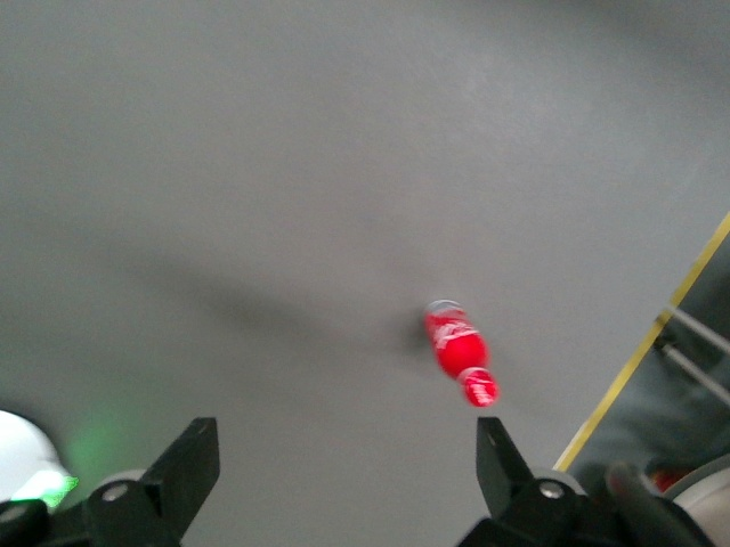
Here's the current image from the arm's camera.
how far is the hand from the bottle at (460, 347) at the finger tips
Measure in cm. 27.8 cm
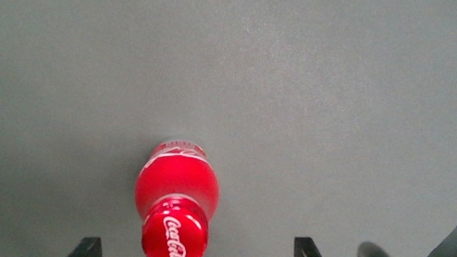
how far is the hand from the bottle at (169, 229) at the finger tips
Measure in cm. 2.7 cm
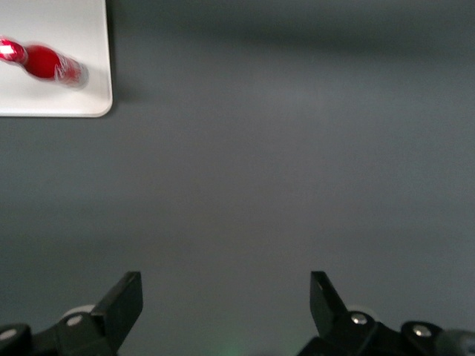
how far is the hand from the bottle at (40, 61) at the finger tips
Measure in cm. 44.5 cm
